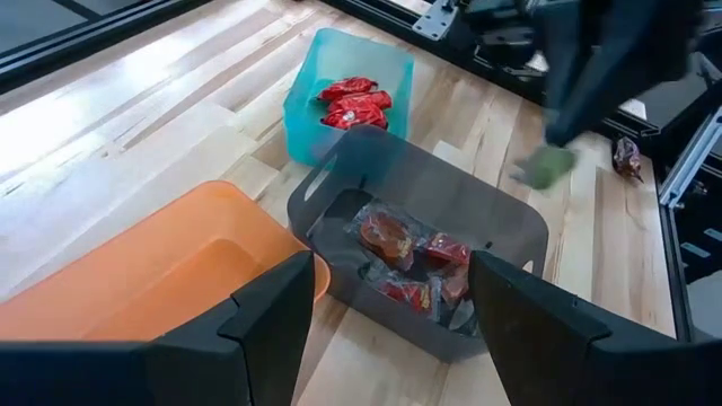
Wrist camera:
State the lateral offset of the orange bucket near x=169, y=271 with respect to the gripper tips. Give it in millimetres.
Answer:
Left by 171 mm
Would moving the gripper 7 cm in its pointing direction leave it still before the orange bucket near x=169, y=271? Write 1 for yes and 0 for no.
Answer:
1
